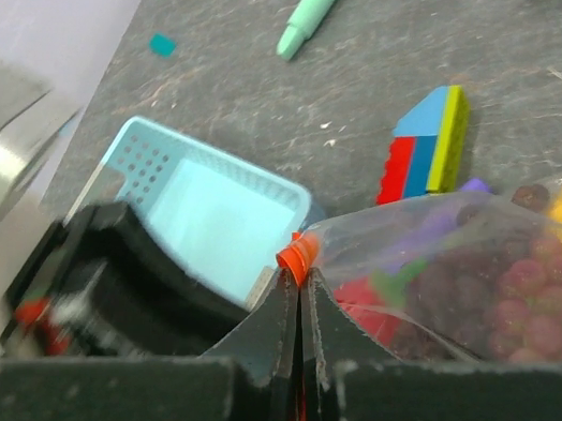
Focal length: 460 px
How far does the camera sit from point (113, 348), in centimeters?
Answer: 13.7 cm
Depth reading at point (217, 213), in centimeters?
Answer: 51.6 cm
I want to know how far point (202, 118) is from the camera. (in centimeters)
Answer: 60.9 cm
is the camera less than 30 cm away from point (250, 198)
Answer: Nope
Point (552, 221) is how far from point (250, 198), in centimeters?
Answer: 29.6 cm
